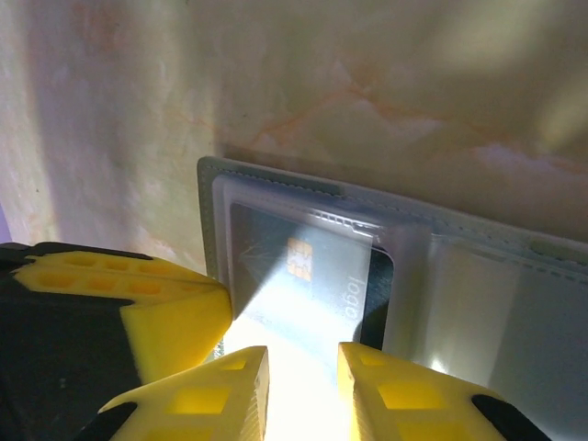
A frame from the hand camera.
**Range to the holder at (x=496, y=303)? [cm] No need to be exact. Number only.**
7

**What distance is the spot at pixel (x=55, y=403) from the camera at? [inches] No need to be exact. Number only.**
4

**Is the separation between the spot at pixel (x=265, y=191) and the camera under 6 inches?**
Yes

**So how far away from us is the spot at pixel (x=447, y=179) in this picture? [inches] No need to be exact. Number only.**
3

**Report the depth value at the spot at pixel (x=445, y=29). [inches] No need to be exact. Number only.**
3

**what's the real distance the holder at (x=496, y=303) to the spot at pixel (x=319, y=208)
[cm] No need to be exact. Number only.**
4

